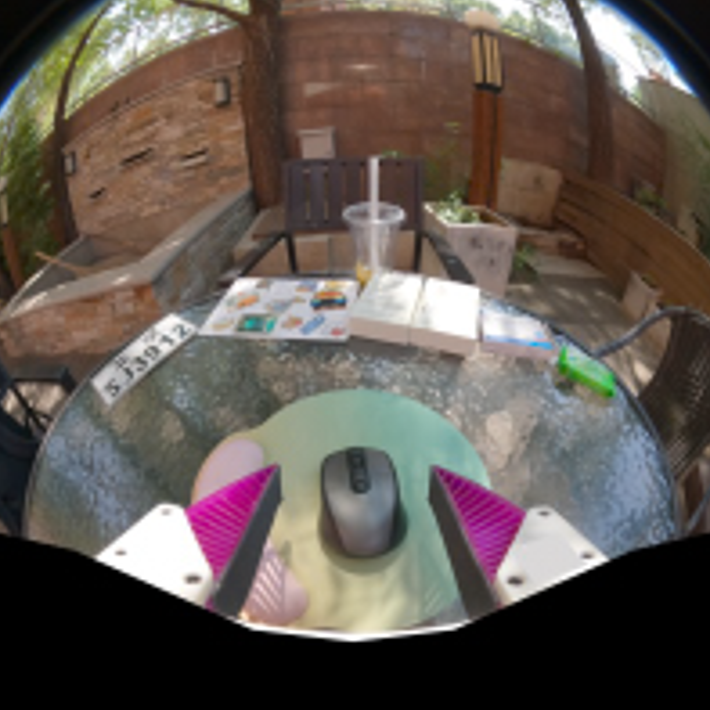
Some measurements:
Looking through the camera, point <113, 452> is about 25 centimeters away.
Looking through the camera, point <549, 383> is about 31 centimeters away.
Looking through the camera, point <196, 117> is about 203 centimeters away.
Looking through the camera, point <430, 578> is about 18 centimeters away.
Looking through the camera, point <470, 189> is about 186 centimeters away.
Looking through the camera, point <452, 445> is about 26 centimeters away.
